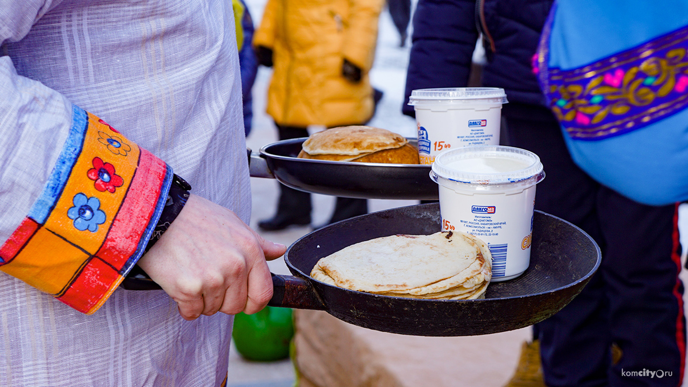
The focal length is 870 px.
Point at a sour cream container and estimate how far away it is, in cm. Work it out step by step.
Position in the image: (490, 200)
Edge pixels: (467, 147), (522, 272)
Size in pixels = sqrt((522 - 467)**2 + (272 - 147)**2) = 137 px
Actual size ~ 11.8 cm
Distance = focal length * actual size / size in pixels = 870 * 11.8 / 137 = 74.9 cm
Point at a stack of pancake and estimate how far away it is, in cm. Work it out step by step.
Position in the image: (412, 266)
Edge pixels: (313, 268), (490, 266)
Size in pixels = sqrt((490 - 313)**2 + (268 - 266)**2) = 177 px
Actual size ~ 14.6 cm
Distance = focal length * actual size / size in pixels = 870 * 14.6 / 177 = 71.8 cm
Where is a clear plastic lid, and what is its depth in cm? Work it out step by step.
Position in the image: (488, 166)
Edge pixels: (433, 166), (541, 167)
Size in pixels = sqrt((541 - 433)**2 + (167 - 166)**2) = 108 px
Actual size ~ 9.6 cm
Distance = focal length * actual size / size in pixels = 870 * 9.6 / 108 = 77.3 cm
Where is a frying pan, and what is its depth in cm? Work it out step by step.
Position in the image: (438, 316)
Edge pixels: (124, 286), (589, 279)
Size in pixels = sqrt((589 - 124)**2 + (286 - 279)**2) = 465 px
Actual size ~ 37.2 cm
Distance = focal length * actual size / size in pixels = 870 * 37.2 / 465 = 69.6 cm
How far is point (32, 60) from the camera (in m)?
0.656
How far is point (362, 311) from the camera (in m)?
0.666
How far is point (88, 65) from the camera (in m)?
0.665
